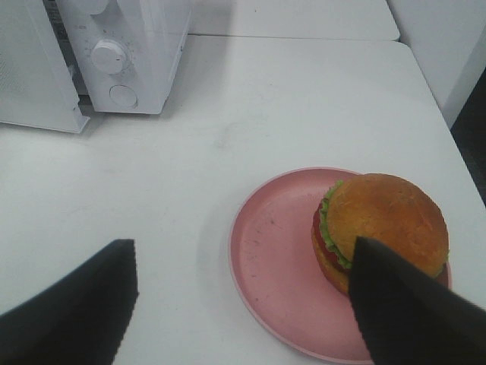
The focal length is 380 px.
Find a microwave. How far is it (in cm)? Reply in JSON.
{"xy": [110, 52], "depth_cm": 43.8}
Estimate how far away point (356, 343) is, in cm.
33.6
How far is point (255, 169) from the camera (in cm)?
48.2
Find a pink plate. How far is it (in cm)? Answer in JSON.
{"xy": [284, 289], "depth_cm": 37.2}
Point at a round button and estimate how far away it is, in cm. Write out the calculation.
Position in the image: (122, 94)
Edges: (110, 96), (136, 96)
Span in pixels = 136 - 110 = 26 px
Physical span ≈ 3.5 cm
Depth = focal length · physical span / span in pixels = 380 · 3.5 / 26 = 51.2 cm
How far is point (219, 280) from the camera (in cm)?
38.2
